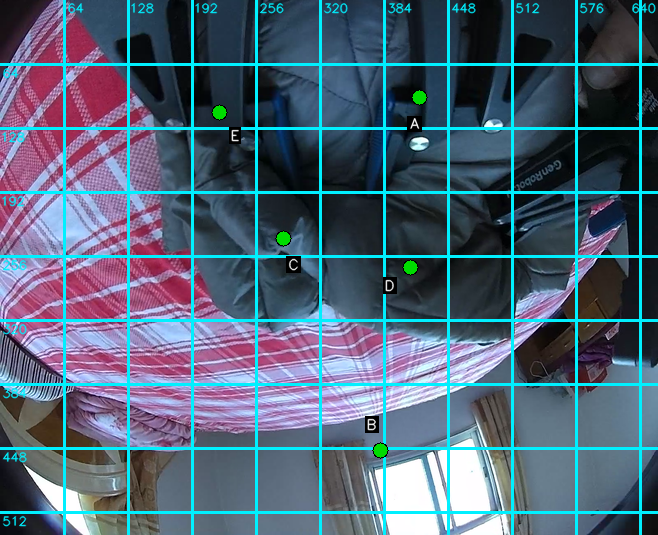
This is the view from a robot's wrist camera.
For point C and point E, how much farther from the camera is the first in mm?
35 millimetres
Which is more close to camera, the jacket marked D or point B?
The jacket marked D
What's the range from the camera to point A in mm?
66 millimetres
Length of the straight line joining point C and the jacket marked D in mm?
62 millimetres
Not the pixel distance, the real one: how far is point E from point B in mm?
2111 millimetres
